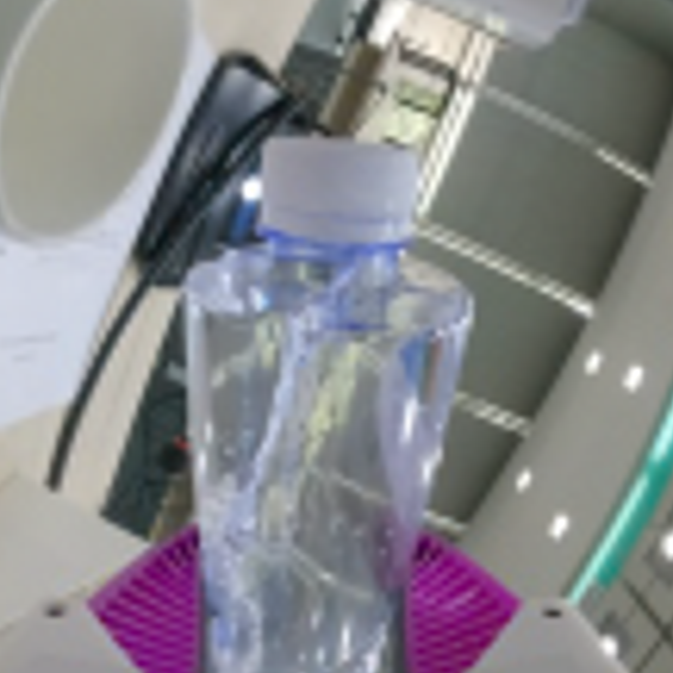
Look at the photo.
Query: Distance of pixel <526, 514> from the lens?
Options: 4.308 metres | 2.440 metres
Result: 4.308 metres
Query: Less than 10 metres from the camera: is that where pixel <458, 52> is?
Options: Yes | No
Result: Yes
